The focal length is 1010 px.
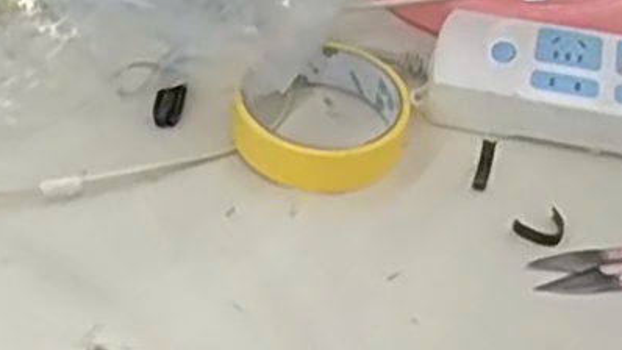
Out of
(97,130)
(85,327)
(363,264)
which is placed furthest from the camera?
(97,130)

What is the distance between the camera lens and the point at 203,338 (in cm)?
41.4

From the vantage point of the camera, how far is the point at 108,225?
0.457 meters

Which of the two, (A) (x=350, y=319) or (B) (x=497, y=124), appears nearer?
(A) (x=350, y=319)

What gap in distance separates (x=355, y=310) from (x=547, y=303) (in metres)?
0.082

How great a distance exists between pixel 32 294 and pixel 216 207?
3.71 inches

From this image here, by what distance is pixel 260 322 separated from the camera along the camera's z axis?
0.424 meters

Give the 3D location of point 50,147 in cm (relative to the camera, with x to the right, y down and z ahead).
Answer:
(-12.6, -1.3, 49.2)

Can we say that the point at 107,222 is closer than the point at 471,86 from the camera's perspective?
Yes

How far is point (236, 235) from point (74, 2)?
12.5cm

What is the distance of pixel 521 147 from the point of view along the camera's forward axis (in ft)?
1.672

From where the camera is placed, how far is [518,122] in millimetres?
510

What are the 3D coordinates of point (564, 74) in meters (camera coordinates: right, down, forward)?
(0.130, -0.052, 0.515)

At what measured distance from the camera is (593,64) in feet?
1.729

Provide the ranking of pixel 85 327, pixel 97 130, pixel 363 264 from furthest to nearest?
pixel 97 130, pixel 363 264, pixel 85 327

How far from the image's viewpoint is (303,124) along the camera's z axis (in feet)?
1.754

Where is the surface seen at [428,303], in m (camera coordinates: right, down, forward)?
(0.050, 0.055, 0.434)

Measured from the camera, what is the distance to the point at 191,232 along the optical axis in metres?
0.458

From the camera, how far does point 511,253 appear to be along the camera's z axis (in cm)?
46.0

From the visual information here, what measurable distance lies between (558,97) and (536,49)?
37 millimetres

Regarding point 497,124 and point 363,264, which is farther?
point 497,124

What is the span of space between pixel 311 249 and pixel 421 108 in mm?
113

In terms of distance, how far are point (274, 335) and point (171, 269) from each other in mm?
54
